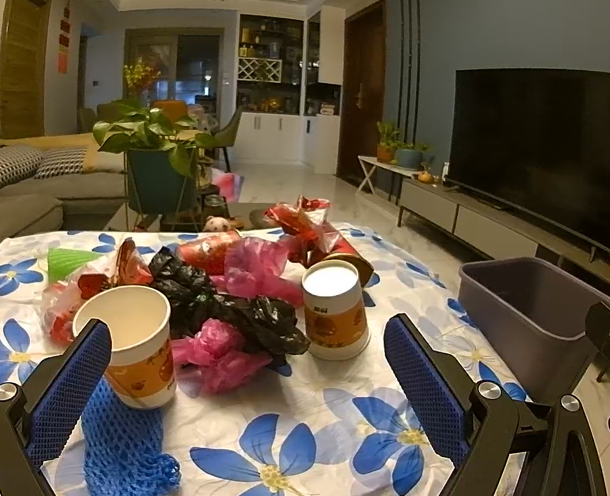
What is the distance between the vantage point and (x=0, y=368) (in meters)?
0.201

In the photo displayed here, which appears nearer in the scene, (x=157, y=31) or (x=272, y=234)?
(x=272, y=234)

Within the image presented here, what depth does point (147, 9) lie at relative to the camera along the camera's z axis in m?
3.641

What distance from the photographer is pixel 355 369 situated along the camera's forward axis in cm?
31.5

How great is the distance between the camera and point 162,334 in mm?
206

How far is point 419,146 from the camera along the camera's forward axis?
2.883m

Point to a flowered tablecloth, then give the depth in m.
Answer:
[285,463], 0.217 m

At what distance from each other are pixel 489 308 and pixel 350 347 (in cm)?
22.3

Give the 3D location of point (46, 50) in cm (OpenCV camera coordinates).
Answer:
(-263.2, -209.1, 230.3)

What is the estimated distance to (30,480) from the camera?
3.5 centimetres

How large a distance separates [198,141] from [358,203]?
2.685 meters

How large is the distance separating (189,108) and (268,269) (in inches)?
138.29

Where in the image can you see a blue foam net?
[125,452]

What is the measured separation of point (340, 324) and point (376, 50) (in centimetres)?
407.9

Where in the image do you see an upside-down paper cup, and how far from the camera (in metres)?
(335, 313), 0.305 metres

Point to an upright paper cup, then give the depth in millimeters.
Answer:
(136, 347), 189 millimeters

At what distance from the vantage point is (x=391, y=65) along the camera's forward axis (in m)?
3.176

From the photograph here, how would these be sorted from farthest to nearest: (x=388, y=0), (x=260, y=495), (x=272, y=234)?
(x=388, y=0)
(x=272, y=234)
(x=260, y=495)

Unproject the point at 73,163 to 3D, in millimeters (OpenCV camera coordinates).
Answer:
(-1452, -532, 1728)

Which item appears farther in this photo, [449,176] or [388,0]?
[388,0]

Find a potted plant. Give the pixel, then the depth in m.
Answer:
(152,157), 0.662 m

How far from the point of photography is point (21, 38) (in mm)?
1813
